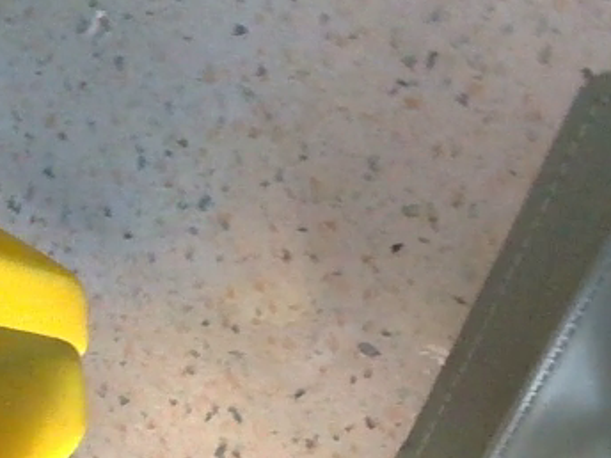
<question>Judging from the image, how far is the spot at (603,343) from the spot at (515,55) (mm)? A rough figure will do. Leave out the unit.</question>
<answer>45</answer>
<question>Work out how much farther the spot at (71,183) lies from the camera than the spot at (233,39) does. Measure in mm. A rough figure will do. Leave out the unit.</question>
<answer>35</answer>
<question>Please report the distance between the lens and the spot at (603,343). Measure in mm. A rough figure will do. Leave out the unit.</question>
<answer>93</answer>
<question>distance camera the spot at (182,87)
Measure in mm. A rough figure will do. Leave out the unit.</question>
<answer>149</answer>
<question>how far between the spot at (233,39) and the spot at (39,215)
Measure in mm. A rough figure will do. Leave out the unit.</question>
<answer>76</answer>
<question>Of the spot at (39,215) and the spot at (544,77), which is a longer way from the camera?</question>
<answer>spot at (39,215)</answer>
